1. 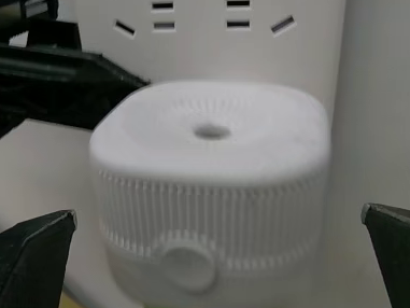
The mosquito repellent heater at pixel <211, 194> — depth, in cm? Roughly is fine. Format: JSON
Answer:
{"result_cm": 9}
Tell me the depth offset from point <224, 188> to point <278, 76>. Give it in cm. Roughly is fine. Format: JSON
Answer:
{"result_cm": 5}
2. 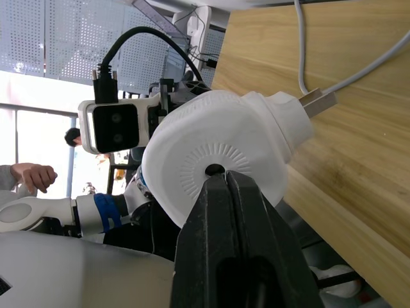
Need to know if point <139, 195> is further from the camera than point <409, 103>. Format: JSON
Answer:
{"result": true}
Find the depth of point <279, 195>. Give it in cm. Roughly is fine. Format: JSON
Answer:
{"result_cm": 12}
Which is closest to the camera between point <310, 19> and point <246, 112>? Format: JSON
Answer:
{"result": "point <246, 112>"}
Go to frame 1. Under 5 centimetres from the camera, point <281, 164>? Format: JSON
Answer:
{"result": false}
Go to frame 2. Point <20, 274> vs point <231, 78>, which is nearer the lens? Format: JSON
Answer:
{"result": "point <20, 274>"}
